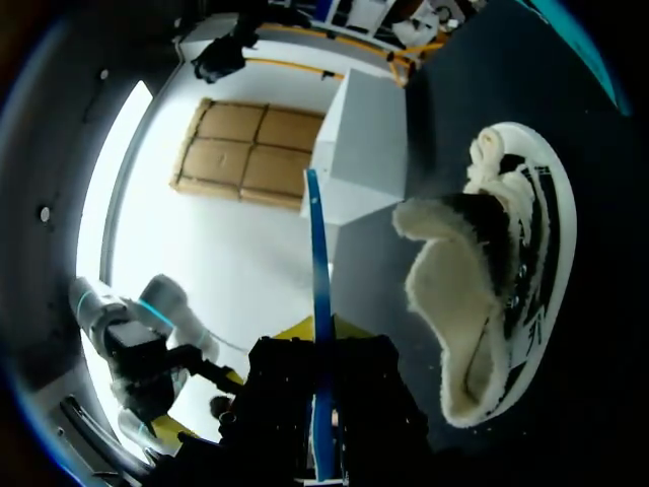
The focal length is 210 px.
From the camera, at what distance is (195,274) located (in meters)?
1.35

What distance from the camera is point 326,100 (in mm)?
1581

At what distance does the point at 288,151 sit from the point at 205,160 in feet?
2.04

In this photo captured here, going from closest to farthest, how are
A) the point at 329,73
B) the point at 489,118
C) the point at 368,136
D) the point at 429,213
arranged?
1. the point at 429,213
2. the point at 489,118
3. the point at 368,136
4. the point at 329,73

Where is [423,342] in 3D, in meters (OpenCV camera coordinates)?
(0.127, 0.132, 0.236)

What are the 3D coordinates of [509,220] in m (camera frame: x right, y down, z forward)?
(0.099, -0.011, 0.084)

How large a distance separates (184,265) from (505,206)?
1697 millimetres

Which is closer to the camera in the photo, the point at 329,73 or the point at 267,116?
the point at 329,73

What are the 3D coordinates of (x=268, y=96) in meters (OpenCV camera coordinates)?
(-0.496, -1.248, 1.519)

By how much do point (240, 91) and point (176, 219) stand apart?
124.9 centimetres

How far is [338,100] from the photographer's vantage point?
47.3cm

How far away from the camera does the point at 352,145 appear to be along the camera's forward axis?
1.121 feet

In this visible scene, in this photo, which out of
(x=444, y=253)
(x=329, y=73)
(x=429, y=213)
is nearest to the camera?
(x=429, y=213)

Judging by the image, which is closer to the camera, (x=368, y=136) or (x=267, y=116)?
(x=368, y=136)

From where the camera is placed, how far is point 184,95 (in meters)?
1.42

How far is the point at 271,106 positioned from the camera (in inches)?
56.29

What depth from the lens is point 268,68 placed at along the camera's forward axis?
1.54 m

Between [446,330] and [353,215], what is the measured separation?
43.7 cm

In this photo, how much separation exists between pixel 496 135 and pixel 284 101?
1.87 meters

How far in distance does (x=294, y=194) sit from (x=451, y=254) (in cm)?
133.8

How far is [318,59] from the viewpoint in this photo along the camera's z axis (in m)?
1.47

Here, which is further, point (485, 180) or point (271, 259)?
point (271, 259)

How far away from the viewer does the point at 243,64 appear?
3.161 ft
